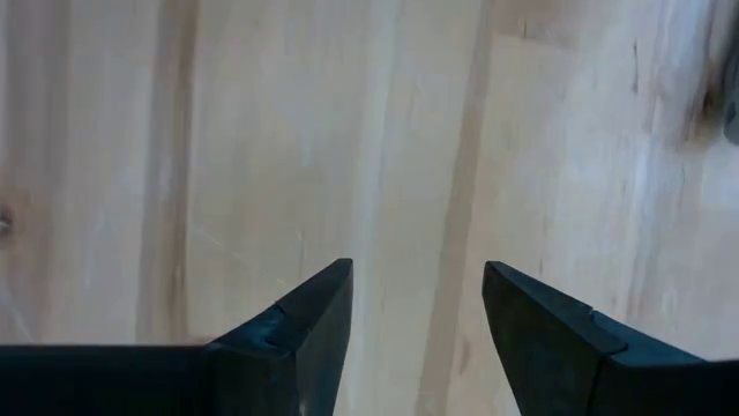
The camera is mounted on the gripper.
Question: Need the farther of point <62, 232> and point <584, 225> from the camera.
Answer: Point <584, 225> is farther.

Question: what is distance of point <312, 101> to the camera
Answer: About 148 mm.

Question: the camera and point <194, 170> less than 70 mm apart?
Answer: No.

